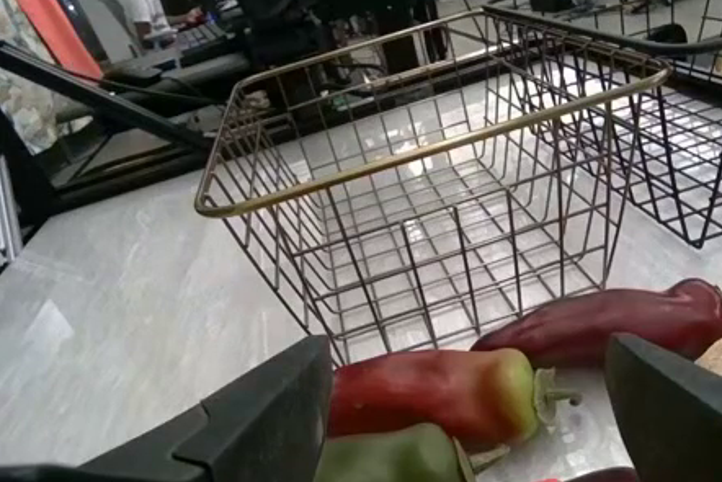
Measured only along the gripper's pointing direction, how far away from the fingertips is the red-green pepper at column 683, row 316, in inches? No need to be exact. 5 inches
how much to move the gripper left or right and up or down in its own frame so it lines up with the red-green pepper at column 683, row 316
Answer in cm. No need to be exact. 11 centimeters right; 5 centimeters down
